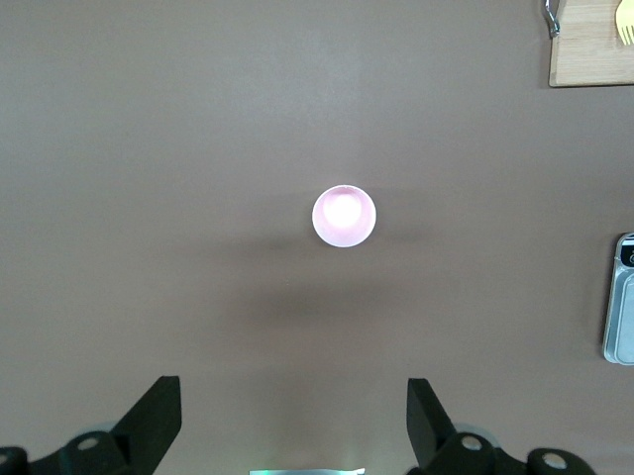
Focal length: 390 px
| fingertip-to-pale round cup at column 344, row 216 distance | 367 mm. |
